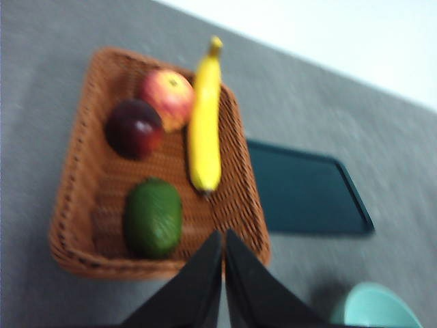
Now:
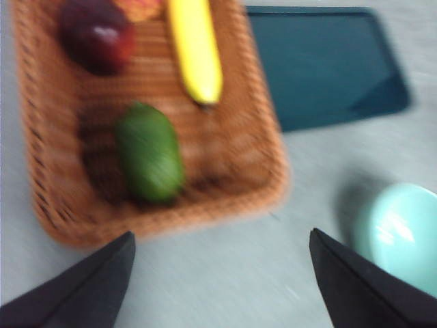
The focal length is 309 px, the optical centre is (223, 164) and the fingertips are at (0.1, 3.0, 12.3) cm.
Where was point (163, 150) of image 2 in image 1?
[171, 212]
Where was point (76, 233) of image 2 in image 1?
[80, 259]
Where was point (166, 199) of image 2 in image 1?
[163, 253]
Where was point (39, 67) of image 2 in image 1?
[87, 139]
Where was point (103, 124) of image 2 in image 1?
[117, 195]
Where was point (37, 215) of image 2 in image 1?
[54, 241]
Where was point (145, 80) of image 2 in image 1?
[160, 169]
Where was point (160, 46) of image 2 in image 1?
[176, 149]
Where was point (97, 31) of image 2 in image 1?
[139, 124]
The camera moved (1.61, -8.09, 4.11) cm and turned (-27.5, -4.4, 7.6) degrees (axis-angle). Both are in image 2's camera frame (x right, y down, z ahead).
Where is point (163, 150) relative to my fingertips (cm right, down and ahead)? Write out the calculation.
In image 1: (171, 212)
Lens distortion: small
With the camera's turn undone = (171, 212) rotated by (27.5, 4.4, -7.6) degrees = (191, 65)
Shift in y = 65 − 150 = -85 px
Pixels from centre = 65 − 164 = -99 px
Depth = (focal length × move down − pixels from centre × move ahead) ÷ shift = (309 × (-8.09) − (-99) × 4.11) ÷ (-85) = (-2499.81 − (-406.89)) ÷ (-85) = -2092.92 ÷ (-85) = 24.6 cm
Right of the camera = (x − centre x) × depth ÷ focal length = (163 − 223) × 24.6 ÷ 309 = -4.8 cm
Down from the camera = (y − centre y) × depth ÷ focal length = (150 − 164) × 24.6 ÷ 309 = -1.1 cm
Offset = (right, down, depth) − fingertips = (-4.8, -1.1, 24.6) − (0.1, 3.0, 12.3) = (-4.9, -4.1, 12.3) cm
Would closing now pinch that exact spot? no
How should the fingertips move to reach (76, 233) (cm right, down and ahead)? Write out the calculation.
In image 1: (80, 259)
Lens distortion: small
With the camera's turn undone = (80, 259) rotated by (27.5, 4.4, -7.6) degrees = (116, 122)
Shift in y = 122 − 233 = -111 px
Pixels from centre = 122 − 164 = -42 px
Depth = (focal length × move down − pixels from centre × move ahead) ÷ shift = (309 × (-8.09) − (-42) × 4.11) ÷ (-111) = (-2499.81 − (-172.62)) ÷ (-111) = -2327.19 ÷ (-111) = 21.0 cm
Right of the camera = (x − centre x) × depth ÷ focal length = (76 − 223) × 21.0 ÷ 309 = -10.0 cm
Down from the camera = (y − centre y) × depth ÷ focal length = (233 − 164) × 21.0 ÷ 309 = 4.7 cm
Offset = (right, down, depth) − fingertips = (-10.0, 4.7, 21.0) − (0.1, 3.0, 12.3) = (-10.1, 1.7, 8.7) cm
Would closing now pinch that exact spot? no
